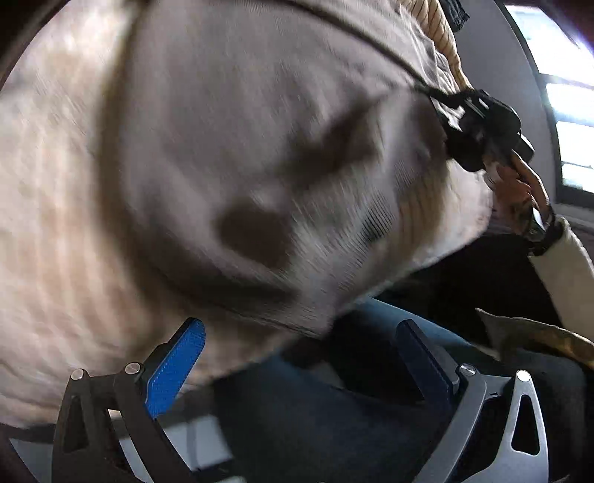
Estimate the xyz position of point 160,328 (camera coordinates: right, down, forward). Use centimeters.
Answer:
(-9.6, 5.3, 13.1)

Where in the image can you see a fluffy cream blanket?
(44, 237)

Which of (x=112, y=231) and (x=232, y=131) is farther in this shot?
(x=232, y=131)

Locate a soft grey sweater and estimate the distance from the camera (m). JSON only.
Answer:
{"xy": [230, 156], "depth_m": 0.140}

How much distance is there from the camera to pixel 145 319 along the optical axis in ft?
0.407

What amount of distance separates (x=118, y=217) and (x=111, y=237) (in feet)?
0.047

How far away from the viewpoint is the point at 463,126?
206mm

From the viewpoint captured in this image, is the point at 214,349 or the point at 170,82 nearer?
the point at 170,82

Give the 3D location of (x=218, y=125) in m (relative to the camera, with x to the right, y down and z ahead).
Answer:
(-0.055, -0.087, 0.131)

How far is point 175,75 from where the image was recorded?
107 millimetres

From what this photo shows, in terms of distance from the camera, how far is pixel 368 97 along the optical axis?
163 mm

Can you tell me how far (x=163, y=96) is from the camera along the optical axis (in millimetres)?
108

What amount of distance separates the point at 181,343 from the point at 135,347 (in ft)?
0.258

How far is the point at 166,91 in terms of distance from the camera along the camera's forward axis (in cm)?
10.8

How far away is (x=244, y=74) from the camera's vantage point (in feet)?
0.428

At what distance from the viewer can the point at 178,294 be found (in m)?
0.140

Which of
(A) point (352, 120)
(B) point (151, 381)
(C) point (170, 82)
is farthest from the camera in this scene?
(A) point (352, 120)

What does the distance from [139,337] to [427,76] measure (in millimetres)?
460

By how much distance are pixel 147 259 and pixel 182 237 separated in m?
0.031
